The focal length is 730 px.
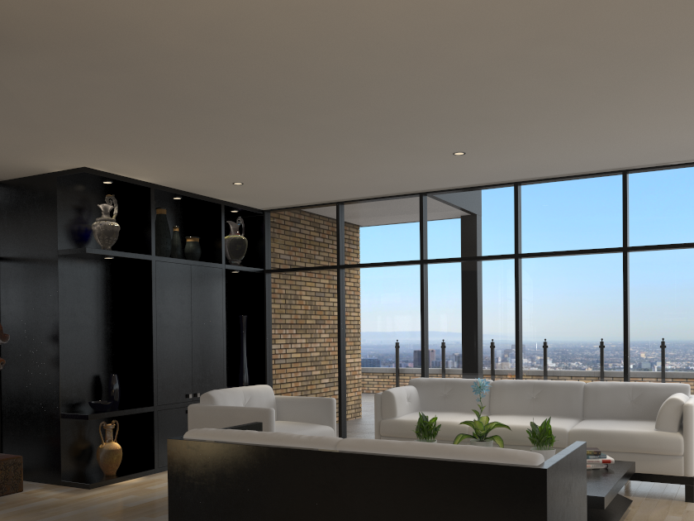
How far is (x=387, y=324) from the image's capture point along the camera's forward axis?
7716mm

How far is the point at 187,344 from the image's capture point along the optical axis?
7.24 metres

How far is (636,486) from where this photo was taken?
19.3ft

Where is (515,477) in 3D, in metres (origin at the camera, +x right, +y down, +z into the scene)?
(0.70, 0.89, 2.92)

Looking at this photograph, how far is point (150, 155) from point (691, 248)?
463 centimetres

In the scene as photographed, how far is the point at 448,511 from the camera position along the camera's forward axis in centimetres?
305

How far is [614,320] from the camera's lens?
6608 mm

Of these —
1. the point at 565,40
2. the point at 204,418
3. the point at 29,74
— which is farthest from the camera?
the point at 204,418

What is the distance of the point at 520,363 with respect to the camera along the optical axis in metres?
6.96

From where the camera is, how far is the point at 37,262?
21.4 feet

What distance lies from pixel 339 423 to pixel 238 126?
12.6ft

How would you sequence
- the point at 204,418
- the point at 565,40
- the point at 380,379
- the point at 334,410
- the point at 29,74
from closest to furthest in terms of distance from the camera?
the point at 565,40
the point at 29,74
the point at 204,418
the point at 334,410
the point at 380,379

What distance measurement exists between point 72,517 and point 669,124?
5072 mm

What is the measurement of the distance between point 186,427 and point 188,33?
4.53m

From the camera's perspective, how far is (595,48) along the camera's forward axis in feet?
12.6

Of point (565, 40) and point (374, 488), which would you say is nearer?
point (374, 488)

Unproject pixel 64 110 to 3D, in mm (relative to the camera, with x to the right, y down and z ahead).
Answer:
(-1796, -943, 4771)

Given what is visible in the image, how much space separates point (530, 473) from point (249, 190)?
507 centimetres

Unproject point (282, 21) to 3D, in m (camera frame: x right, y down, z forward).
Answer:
(-0.29, -1.09, 3.49)

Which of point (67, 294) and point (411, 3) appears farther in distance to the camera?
point (67, 294)

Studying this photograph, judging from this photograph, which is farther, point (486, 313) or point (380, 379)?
point (380, 379)

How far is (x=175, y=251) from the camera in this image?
7422 mm

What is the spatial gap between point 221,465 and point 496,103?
2.79 metres
